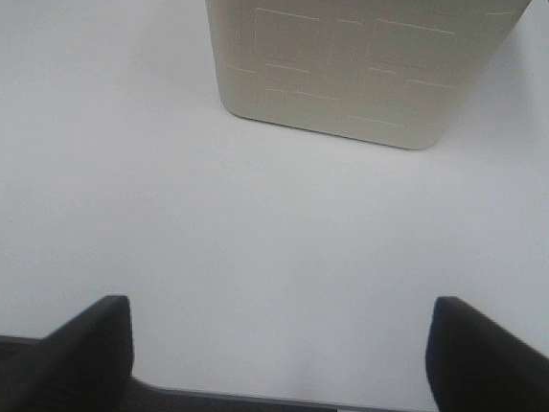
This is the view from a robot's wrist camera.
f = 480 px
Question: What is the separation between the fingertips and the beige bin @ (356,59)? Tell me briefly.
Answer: Around 0.231 m to the beige bin.

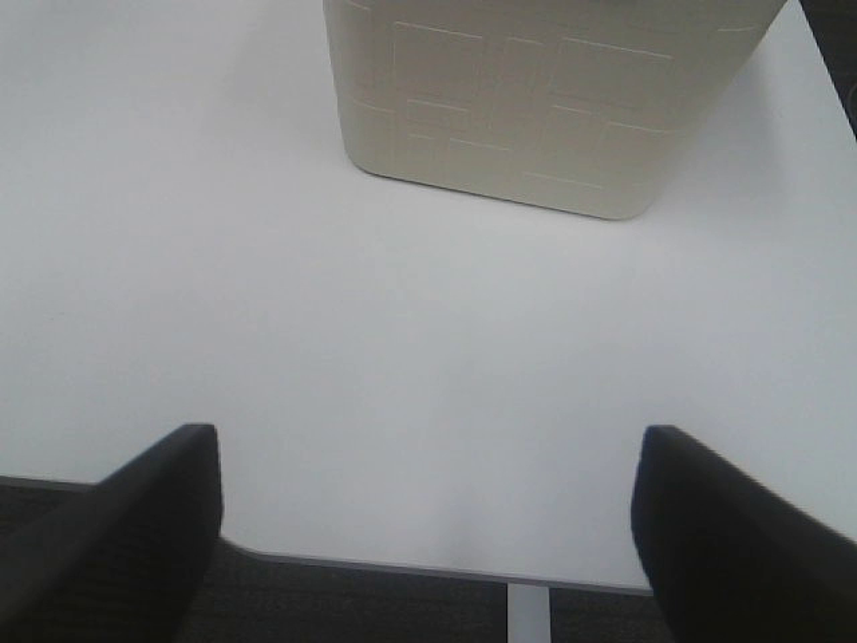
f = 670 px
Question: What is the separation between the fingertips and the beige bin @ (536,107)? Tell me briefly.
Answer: Around 0.236 m to the beige bin.

